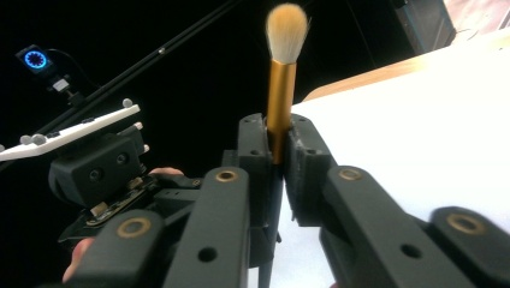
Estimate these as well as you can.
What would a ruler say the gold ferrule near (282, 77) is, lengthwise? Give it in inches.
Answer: 1.5 inches
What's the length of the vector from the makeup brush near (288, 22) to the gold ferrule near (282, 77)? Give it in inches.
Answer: 0.7 inches
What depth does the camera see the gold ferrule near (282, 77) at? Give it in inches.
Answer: 3.8 inches
